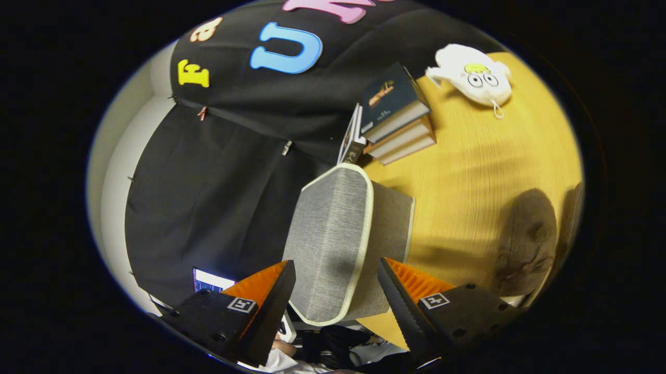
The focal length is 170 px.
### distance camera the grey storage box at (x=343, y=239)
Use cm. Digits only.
21.1

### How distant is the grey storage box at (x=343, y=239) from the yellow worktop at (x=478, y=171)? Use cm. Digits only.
24.5

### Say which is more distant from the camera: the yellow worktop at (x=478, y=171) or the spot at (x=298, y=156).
spot at (x=298, y=156)

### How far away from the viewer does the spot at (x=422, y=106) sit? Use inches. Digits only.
9.0

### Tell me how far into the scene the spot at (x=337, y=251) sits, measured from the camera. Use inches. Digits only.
8.1

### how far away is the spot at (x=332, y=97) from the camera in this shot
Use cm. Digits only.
69.4

